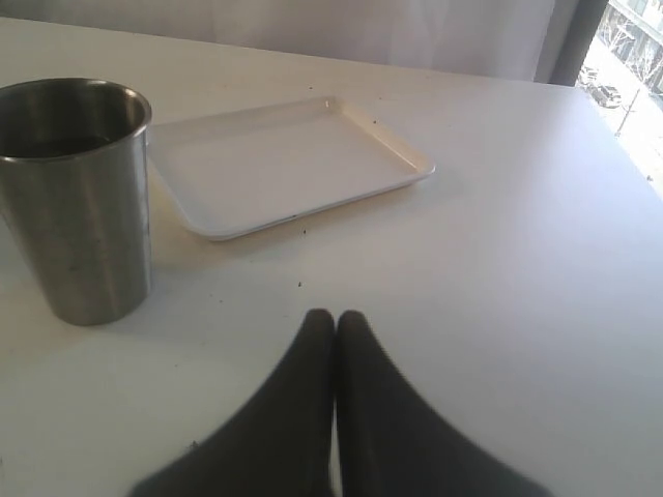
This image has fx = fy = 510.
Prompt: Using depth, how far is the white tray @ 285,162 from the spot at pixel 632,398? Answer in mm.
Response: 325

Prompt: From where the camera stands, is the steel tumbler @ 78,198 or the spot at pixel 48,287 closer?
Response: steel tumbler @ 78,198

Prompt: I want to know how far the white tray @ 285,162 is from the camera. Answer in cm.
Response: 48.0

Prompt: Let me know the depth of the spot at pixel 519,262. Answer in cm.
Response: 39.1

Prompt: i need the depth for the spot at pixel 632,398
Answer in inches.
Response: 11.8

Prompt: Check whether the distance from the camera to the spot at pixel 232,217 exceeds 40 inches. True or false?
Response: False.

